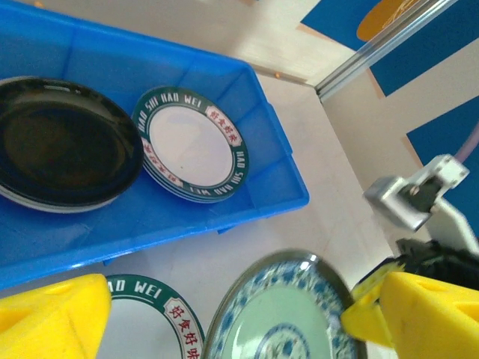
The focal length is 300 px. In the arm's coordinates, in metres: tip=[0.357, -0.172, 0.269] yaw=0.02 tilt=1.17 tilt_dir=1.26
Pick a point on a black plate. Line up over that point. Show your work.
Black plate: pixel (60, 142)
Going straight down, the gripper lands at: (74, 348)
Offset right in the image ≈ -0.073 m
Offset up in the image ≈ 0.172 m
Image right, in the arm's axes = (cos(yaw), sin(yaw)) = (cos(0.02), sin(0.02)) = (1.000, 0.020)
Image up, in the arm's axes = (-sin(yaw), cos(yaw)) = (-0.020, 1.000)
Move = offset right * image right + offset up * image up = -0.073 * (1.000, 0.020) + 0.172 * (-0.020, 1.000) = (-0.076, 0.171) m
Goal = tip + move = (0.357, -0.172) + (-0.076, 0.171) = (0.281, -0.001) m
Length of the move = sqrt((-0.076)^2 + 0.171^2) = 0.187 m
Already lined up (within 0.02 m)? 0.187 >= 0.02, so no
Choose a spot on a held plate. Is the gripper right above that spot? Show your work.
Held plate: pixel (284, 321)
Going straight down, the gripper lands at: (74, 348)
Offset right in the image ≈ 0.107 m
Offset up in the image ≈ 0.012 m
Image right, in the arm's axes = (cos(yaw), sin(yaw)) = (cos(0.02), sin(0.02)) = (1.000, 0.020)
Image up, in the arm's axes = (-sin(yaw), cos(yaw)) = (-0.020, 1.000)
Move = offset right * image right + offset up * image up = 0.107 * (1.000, 0.020) + 0.012 * (-0.020, 1.000) = (0.107, 0.014) m
Goal = tip + move = (0.357, -0.172) + (0.107, 0.014) = (0.464, -0.158) m
Length of the move = sqrt(0.107^2 + 0.014^2) = 0.108 m
Lined up (within 0.02 m)? 0.108 >= 0.02, so no
